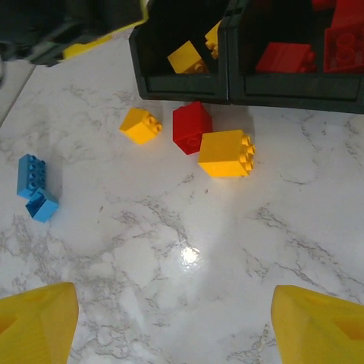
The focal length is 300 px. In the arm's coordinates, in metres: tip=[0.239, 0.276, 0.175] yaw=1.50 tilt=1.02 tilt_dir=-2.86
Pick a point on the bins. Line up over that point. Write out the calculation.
Bins: pixel (180, 91)
Where the gripper would land: (284, 326)
Gap right in the image ≈ -0.061 m
Gap up in the image ≈ 0.227 m
Image right, in the arm's axes = (cos(yaw), sin(yaw)) = (cos(1.50), sin(1.50)) = (0.071, 0.997)
Image up, in the arm's axes = (-sin(yaw), cos(yaw)) = (-0.997, 0.071)
Move = gap right × image right + gap up × image up = -0.061 × (0.071, 0.997) + 0.227 × (-0.997, 0.071) = (-0.231, -0.045) m
Target = tip + move = (0.239, 0.276) + (-0.231, -0.045) = (0.008, 0.231) m
Distance to move = √((-0.231)² + (-0.045)²) = 0.235 m
Lined up already (within 0.02 m)? 0.235 ≥ 0.02, so no
